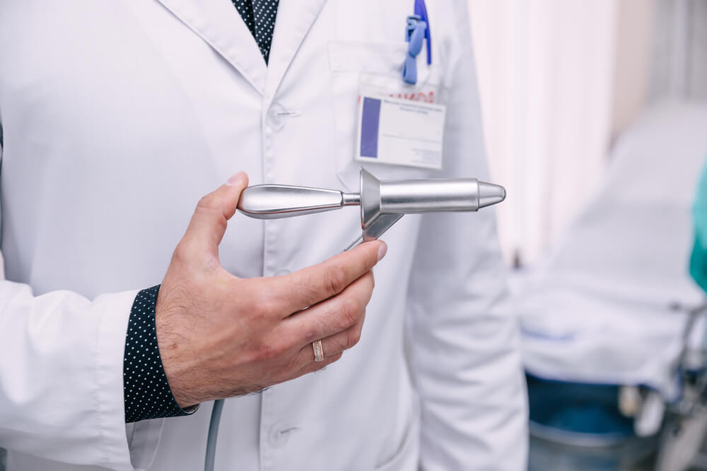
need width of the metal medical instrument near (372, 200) about 1.9 inches
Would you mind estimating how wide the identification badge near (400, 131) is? about 3.3 inches
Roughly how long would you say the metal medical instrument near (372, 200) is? about 7.7 inches
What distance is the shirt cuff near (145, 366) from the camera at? about 25.9 inches
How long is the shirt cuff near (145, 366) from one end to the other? about 3.9 inches
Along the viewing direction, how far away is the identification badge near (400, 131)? about 32.3 inches
